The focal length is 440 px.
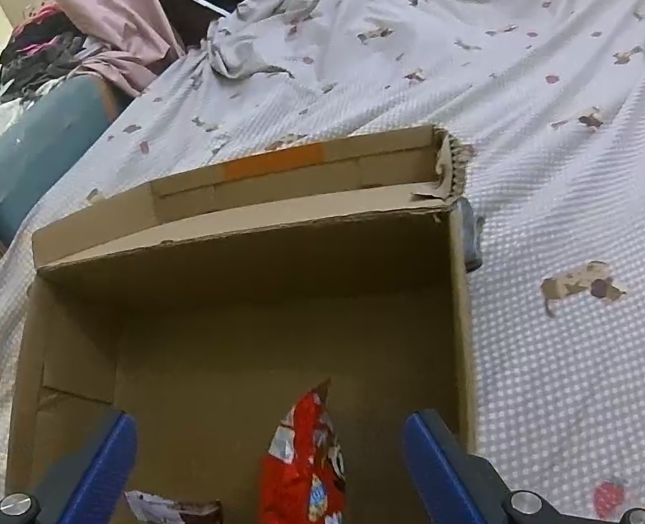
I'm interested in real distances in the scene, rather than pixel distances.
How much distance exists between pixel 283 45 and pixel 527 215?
29.48 inches

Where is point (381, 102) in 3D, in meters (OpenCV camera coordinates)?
(0.088, -0.227, 0.594)

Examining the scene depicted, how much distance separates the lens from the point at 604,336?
271mm

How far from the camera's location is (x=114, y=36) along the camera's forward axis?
808 millimetres

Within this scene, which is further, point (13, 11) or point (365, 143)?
point (13, 11)

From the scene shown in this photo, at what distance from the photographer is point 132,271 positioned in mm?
269

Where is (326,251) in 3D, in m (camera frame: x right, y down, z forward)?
(0.002, -0.006, 0.244)

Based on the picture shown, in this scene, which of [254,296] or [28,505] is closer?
[28,505]

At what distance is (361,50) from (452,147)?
2.205ft

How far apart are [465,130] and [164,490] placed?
48.7cm

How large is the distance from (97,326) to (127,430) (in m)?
0.261

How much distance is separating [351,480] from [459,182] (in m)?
0.184

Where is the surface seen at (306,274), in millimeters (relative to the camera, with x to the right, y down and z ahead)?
(-10, 7, 272)

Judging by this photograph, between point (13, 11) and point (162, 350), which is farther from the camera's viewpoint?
point (13, 11)

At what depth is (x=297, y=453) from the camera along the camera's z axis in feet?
0.573

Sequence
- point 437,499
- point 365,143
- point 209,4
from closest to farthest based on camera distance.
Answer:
1. point 437,499
2. point 365,143
3. point 209,4

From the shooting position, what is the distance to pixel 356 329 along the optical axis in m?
0.293

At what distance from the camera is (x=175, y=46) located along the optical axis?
102.0 cm

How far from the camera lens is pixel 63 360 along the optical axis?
280 mm

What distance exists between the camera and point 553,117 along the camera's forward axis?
459mm

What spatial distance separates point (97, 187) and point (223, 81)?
1.581 ft

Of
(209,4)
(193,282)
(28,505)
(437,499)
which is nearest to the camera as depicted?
(28,505)

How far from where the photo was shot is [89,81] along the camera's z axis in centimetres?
72.9
